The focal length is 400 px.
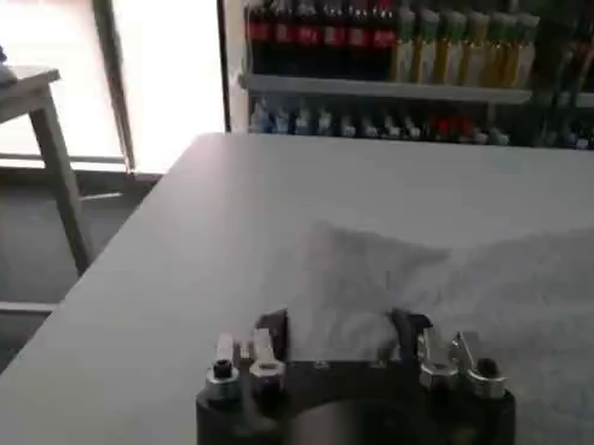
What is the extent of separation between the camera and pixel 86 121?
2.004 meters

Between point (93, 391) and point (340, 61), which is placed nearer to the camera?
point (93, 391)

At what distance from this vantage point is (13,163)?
7.086 ft

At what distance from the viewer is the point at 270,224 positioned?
1.090 feet

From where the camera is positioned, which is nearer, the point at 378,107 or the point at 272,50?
the point at 272,50

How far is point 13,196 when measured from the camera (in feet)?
6.985

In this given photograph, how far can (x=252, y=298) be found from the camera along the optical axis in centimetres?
25.3

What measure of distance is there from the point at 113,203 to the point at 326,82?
140.3cm

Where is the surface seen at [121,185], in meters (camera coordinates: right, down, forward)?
(-0.932, -0.196, 2.180)

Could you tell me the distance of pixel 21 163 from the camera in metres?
2.158

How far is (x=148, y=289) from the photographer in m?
0.258

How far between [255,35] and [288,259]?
104.5 centimetres

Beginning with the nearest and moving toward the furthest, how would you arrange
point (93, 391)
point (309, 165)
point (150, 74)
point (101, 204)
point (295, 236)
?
point (93, 391) → point (295, 236) → point (309, 165) → point (150, 74) → point (101, 204)

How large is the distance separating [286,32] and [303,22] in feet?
0.179

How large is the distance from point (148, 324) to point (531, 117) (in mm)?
1312

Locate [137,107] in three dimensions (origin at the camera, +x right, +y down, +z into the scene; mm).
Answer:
(-747, -542, 1919)

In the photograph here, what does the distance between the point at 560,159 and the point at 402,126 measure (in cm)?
88.3

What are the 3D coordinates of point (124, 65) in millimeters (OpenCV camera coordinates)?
(-772, -701, 1832)

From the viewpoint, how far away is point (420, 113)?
55.40 inches

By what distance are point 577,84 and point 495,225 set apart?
39.05 inches

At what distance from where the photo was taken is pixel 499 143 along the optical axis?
127.1 centimetres

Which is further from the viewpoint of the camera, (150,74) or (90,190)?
(90,190)

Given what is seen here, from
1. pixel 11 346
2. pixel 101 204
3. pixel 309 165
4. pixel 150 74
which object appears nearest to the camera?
pixel 309 165
